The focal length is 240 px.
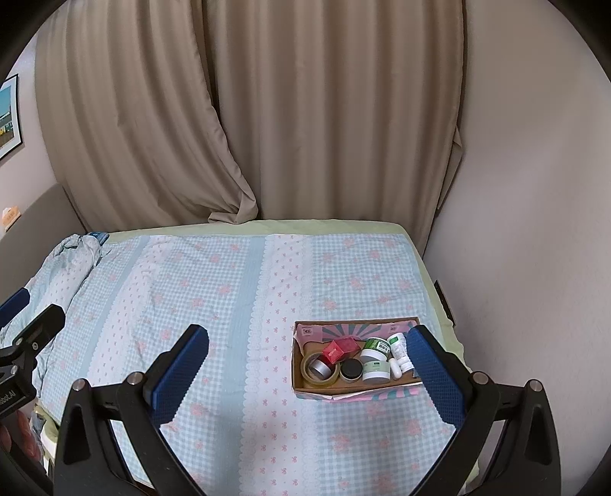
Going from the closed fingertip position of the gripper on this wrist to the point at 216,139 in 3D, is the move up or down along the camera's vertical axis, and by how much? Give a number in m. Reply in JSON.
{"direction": "up", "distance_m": 0.467}

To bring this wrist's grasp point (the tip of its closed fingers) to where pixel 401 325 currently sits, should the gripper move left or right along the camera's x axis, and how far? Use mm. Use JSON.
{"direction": "right", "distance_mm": 238}

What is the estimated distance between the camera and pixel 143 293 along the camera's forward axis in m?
0.709

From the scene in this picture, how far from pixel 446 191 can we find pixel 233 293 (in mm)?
945

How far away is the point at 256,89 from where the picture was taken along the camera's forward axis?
683 millimetres

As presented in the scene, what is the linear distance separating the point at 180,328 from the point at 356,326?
1.690 feet

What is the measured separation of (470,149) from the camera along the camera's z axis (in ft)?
2.189

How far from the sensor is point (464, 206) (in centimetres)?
75.6

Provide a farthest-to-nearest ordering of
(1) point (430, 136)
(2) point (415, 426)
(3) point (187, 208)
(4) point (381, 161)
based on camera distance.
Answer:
(3) point (187, 208) → (4) point (381, 161) → (1) point (430, 136) → (2) point (415, 426)

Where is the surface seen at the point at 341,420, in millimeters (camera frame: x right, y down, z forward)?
(79, 370, 446)

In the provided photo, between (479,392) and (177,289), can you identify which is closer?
(479,392)

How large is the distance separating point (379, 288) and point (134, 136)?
1.173m

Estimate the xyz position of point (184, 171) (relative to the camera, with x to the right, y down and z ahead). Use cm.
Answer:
(-51.5, -37.3, 84.4)

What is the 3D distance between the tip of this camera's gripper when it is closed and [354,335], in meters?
0.482

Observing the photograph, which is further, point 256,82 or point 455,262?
point 455,262

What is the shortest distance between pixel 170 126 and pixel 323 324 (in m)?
0.917

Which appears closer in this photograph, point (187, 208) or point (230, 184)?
point (230, 184)

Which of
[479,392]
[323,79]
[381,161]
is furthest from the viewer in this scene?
[381,161]

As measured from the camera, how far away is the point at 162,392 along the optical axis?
0.062 m

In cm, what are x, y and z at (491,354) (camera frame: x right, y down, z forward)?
(60.9, 31.3, 55.1)

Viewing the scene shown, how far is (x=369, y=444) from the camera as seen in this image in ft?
1.287

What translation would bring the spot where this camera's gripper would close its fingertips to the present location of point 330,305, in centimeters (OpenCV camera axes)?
(6.9, 9.7, 55.4)

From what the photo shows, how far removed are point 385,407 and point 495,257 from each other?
57.5 cm

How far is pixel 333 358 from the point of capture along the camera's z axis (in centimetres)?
50.2

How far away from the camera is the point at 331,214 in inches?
41.77

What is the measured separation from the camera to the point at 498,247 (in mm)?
574

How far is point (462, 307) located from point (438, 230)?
14.99 inches
